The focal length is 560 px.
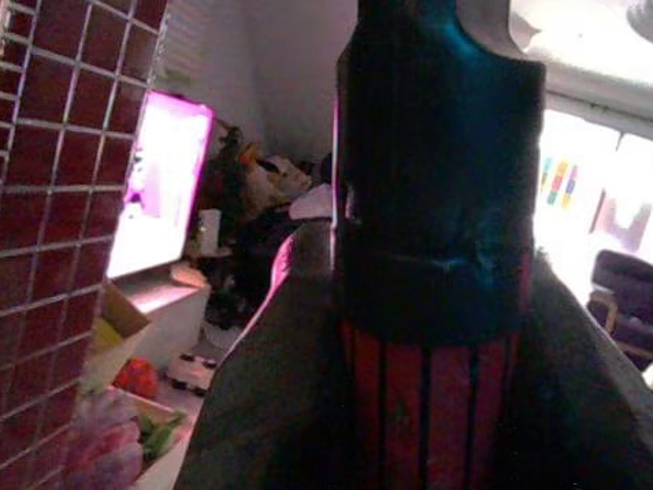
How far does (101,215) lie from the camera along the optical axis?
51.2 cm

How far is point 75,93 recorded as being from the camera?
16.69 inches

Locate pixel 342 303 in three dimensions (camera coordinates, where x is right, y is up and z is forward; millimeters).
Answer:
(2, -6, 62)

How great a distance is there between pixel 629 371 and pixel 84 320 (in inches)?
21.94

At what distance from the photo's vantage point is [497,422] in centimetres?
6.2

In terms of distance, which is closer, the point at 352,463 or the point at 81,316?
the point at 352,463

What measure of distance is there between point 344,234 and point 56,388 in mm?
565

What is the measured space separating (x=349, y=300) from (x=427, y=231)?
1.2 centimetres

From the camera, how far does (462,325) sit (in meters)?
0.06

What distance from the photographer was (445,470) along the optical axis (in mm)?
61

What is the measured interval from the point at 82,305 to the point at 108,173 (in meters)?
0.13

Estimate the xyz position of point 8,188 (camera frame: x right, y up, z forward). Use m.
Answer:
(-0.223, 0.040, 0.408)

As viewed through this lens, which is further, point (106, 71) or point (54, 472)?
point (54, 472)

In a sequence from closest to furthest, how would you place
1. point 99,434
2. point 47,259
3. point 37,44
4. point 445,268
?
1. point 445,268
2. point 37,44
3. point 47,259
4. point 99,434

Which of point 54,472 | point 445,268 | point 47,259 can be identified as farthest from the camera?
point 54,472

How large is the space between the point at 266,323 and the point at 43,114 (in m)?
0.40

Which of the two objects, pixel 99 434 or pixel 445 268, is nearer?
pixel 445 268

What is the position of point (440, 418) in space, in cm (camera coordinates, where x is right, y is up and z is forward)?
(1.2, -1.9, 6.0)

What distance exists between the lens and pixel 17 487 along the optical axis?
543 millimetres

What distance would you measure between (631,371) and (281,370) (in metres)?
0.04

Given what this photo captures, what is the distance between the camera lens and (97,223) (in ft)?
1.67

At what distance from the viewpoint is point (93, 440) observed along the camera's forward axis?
838 mm

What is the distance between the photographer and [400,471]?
0.205 ft
